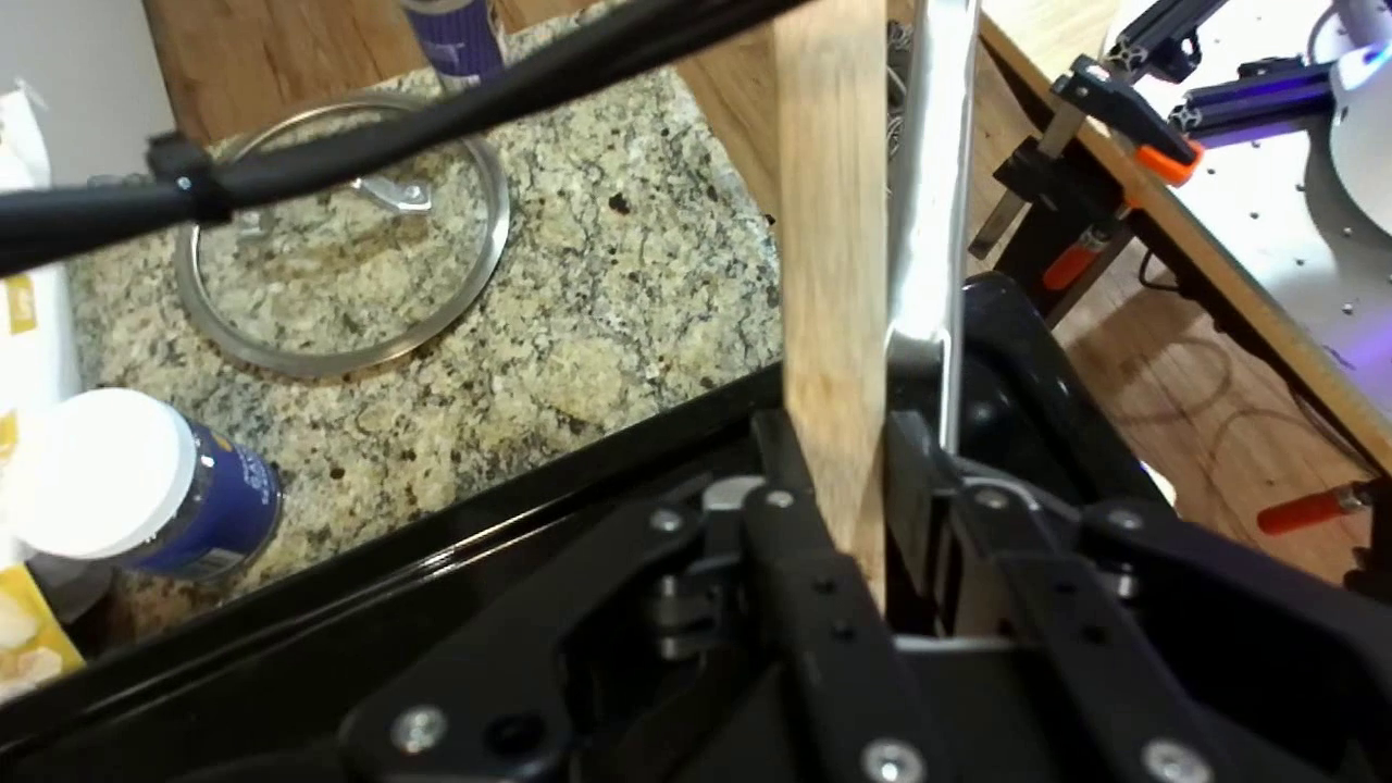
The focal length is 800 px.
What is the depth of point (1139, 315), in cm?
143.4
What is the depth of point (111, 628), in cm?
35.9
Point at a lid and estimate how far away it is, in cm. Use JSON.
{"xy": [99, 474], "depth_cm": 30.1}
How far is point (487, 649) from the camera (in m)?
0.093
